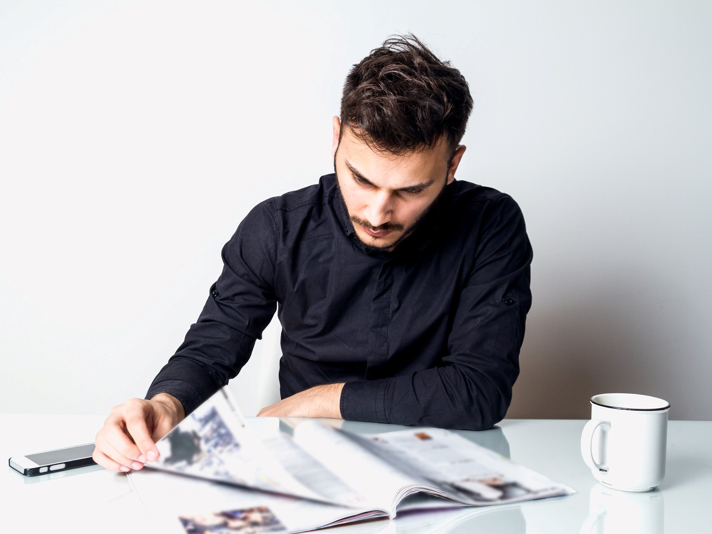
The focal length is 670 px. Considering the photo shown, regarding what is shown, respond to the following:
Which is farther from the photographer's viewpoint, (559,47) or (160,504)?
(559,47)

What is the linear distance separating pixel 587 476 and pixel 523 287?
54 centimetres

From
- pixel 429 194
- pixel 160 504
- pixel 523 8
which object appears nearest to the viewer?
pixel 160 504

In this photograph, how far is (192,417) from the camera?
96 cm

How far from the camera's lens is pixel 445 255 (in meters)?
1.42

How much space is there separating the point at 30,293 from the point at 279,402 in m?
1.45

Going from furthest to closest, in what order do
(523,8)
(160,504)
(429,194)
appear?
(523,8) > (429,194) > (160,504)

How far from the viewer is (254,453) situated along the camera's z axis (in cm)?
87

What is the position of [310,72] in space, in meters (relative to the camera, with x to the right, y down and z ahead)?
(-0.15, -0.64, 2.21)

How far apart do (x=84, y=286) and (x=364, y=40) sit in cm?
127

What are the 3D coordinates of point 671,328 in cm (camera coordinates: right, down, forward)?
(107, 21, 229)

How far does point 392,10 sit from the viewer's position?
2180mm

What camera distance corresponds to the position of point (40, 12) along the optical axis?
86.7 inches

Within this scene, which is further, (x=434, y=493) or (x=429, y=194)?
(x=429, y=194)

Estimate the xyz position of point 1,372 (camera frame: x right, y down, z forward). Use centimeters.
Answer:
(-126, 37, 234)

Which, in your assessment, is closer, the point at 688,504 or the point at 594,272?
the point at 688,504

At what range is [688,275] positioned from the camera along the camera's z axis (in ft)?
7.47

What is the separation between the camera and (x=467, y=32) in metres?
2.18

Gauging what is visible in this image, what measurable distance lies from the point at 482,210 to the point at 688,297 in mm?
1199

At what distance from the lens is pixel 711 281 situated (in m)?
2.28

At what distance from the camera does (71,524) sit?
70 cm

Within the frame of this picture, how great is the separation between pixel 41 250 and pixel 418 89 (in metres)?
1.60

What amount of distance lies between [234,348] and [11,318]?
1329 mm
